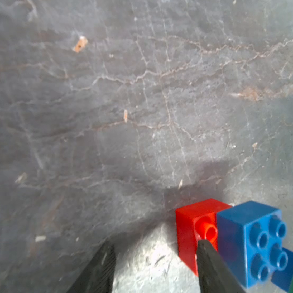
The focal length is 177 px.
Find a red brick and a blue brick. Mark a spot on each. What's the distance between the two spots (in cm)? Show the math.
Red brick: at (186, 231), depth ≈ 10.6 cm
Blue brick: at (252, 239), depth ≈ 9.2 cm
Difference in the image plane ≈ 3.1 cm
Depth difference = 10.6 - 9.2 = 1.4 cm
Distance = √(difference in the image plane² + depth difference²) = √(3.1² + 1.4²) = 3.4 cm
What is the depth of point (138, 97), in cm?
10.3
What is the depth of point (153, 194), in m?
0.108
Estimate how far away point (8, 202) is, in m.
0.078
